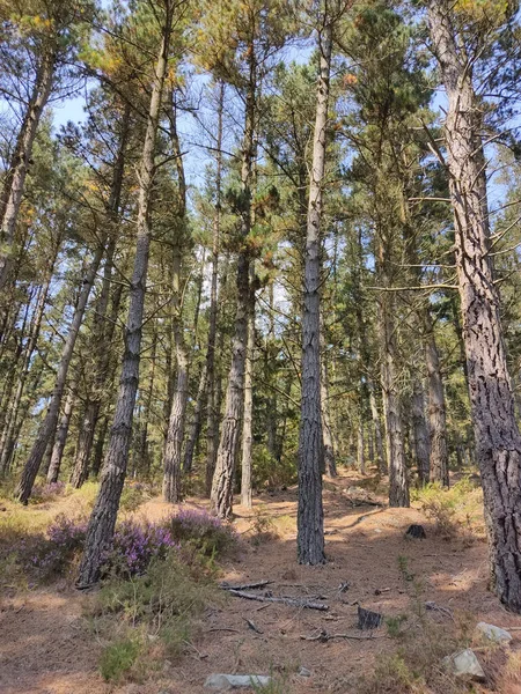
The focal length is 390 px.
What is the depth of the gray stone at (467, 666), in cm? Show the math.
Edges: (443, 665), (481, 665)
True size ≈ 25.2 cm
Size in the image = 481 - 443 = 38 px
Distance = focal length · true size / size in the image = 390 · 25.2 / 38 = 258.6 cm
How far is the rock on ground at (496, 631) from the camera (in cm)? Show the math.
Edges: (476, 627), (511, 640)
True size ≈ 29.7 cm
Size in the image = √((511 - 476)² + (640 - 627)²) = 37 px
Distance = focal length · true size / size in the image = 390 · 29.7 / 37 = 313.1 cm
